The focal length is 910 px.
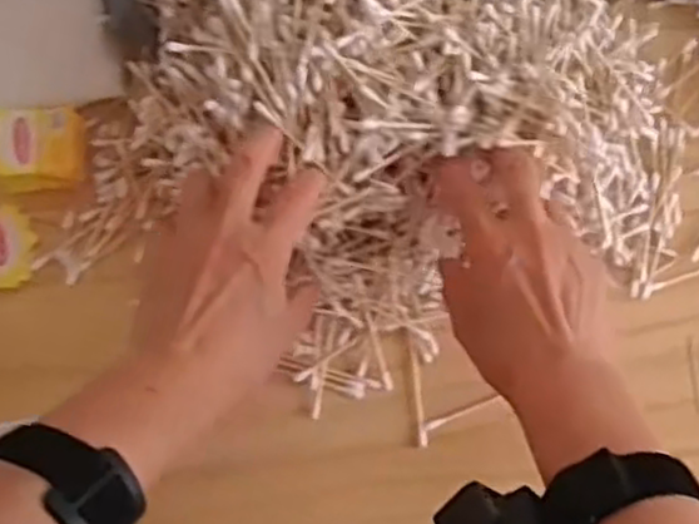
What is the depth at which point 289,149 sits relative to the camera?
1.609 feet

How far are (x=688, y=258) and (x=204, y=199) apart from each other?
30.5 cm

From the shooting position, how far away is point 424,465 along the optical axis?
525 mm

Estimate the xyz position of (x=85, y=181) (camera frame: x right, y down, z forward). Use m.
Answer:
(-0.160, -0.049, 0.548)

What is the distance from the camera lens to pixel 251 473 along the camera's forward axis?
1.677 ft

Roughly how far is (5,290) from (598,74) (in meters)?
0.370

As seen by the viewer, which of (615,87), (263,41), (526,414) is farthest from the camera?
(615,87)

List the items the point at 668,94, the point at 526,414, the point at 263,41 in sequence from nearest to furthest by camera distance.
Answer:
1. the point at 526,414
2. the point at 263,41
3. the point at 668,94

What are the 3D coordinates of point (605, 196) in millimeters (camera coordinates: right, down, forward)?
(153, -39, 549)

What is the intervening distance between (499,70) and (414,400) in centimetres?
19.5

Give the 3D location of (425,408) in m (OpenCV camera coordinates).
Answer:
(0.044, 0.085, 0.535)

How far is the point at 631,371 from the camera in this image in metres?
0.552

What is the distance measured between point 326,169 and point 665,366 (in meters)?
0.241

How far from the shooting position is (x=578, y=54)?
53.2cm

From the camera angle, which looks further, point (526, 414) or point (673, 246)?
point (673, 246)

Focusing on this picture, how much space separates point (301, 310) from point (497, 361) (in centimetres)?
11.1

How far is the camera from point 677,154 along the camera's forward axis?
1.900ft

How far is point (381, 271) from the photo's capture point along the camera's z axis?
53.9 centimetres

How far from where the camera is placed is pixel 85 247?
1.766 feet

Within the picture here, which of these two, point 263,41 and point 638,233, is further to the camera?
point 638,233

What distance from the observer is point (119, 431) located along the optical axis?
36.2cm

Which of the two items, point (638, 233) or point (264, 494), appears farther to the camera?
point (638, 233)

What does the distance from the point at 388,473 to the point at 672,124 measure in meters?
0.284
